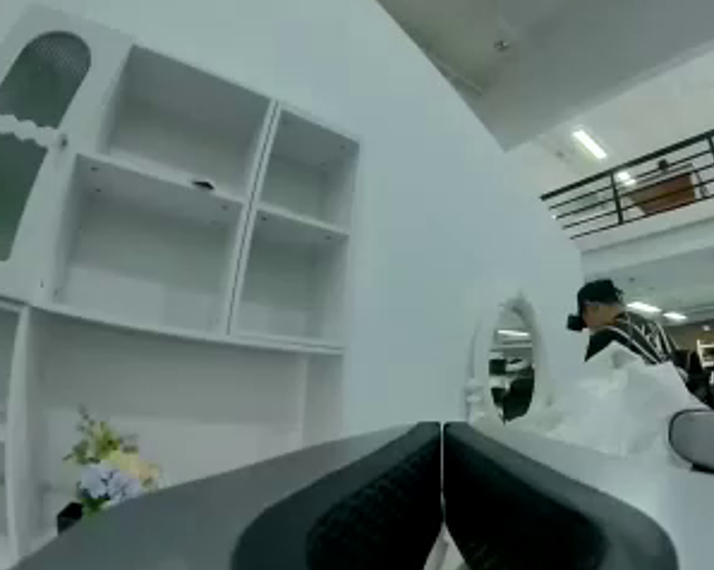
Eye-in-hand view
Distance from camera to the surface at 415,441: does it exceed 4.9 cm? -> Yes.
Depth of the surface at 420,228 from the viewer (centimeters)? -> The camera is 145 cm from the surface at 420,228.
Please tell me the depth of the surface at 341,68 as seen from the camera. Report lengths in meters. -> Roughly 1.36 m.
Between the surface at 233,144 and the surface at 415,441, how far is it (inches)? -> It comes to 45 in.
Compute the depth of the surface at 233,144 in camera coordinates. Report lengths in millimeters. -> Estimated at 1057 mm.
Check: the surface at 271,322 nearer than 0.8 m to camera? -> No.
